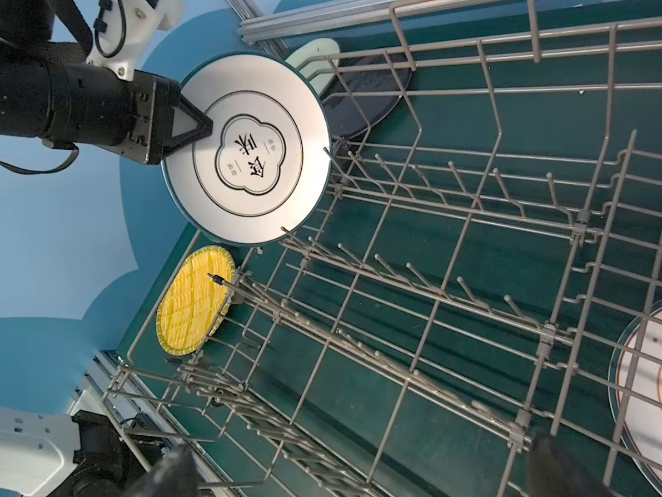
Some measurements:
Which object has the greater depth, the point at (220, 261) or the point at (544, 395)?
=> the point at (220, 261)
Report the depth value at the point at (560, 293). I need it in inches. A rough figure will do.
=> 13 inches
What's the depth of the point at (215, 193) in this frame? I need it in inches. A rough figure will do.
=> 16 inches
How much distance lies between the point at (215, 193) and the point at (544, 395), point to point? I need it in inches. A rough figure will do.
=> 14 inches
For this image, determine the depth of the point at (517, 367). I need it in inches. A rough figure will do.
=> 14 inches
